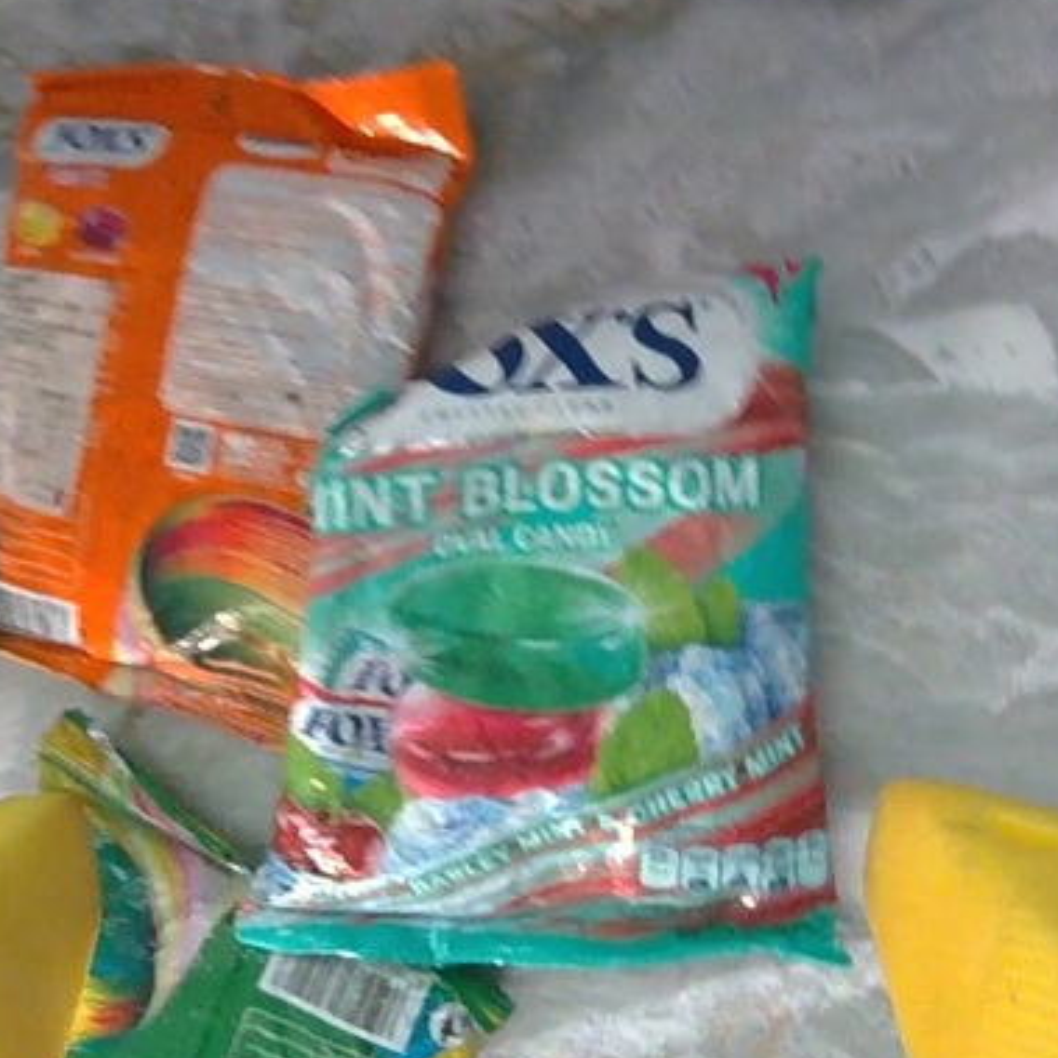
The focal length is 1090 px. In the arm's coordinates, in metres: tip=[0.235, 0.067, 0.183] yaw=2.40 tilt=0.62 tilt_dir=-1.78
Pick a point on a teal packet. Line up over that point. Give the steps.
Teal packet: at (554, 623)
Going straight down, the gripper lands at: (705, 653)
Gap right in the image ≈ -0.029 m
Gap up in the image ≈ 0.006 m
Image right, in the arm's axes = (cos(yaw), sin(yaw)) = (cos(2.40), sin(2.40)) = (-0.737, 0.675)
Image up, in the arm's axes = (-sin(yaw), cos(yaw)) = (-0.675, -0.737)
Move = gap right * image right + gap up * image up = -0.029 * (-0.737, 0.675) + 0.006 * (-0.675, -0.737) = (0.017, -0.024) m
Target = tip + move = (0.235, 0.067) + (0.017, -0.024) = (0.252, 0.043) m
Length of the move = sqrt(0.017^2 + (-0.024)^2) = 0.029 m
Already lined up (within 0.02 m)? 0.029 >= 0.02, so no
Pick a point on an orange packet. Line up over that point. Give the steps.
Orange packet: at (188, 344)
Going straight down, the gripper lands at: (705, 653)
Gap right in the image ≈ -0.119 m
Gap up in the image ≈ 0.070 m
Image right, in the arm's axes = (cos(yaw), sin(yaw)) = (cos(2.40), sin(2.40)) = (-0.737, 0.675)
Image up, in the arm's axes = (-sin(yaw), cos(yaw)) = (-0.675, -0.737)
Move = gap right * image right + gap up * image up = -0.119 * (-0.737, 0.675) + 0.070 * (-0.675, -0.737) = (0.040, -0.132) m
Target = tip + move = (0.235, 0.067) + (0.040, -0.132) = (0.275, -0.065) m
Length of the move = sqrt(0.040^2 + (-0.132)^2) = 0.138 m
Already lined up (within 0.02 m)? 0.138 >= 0.02, so no
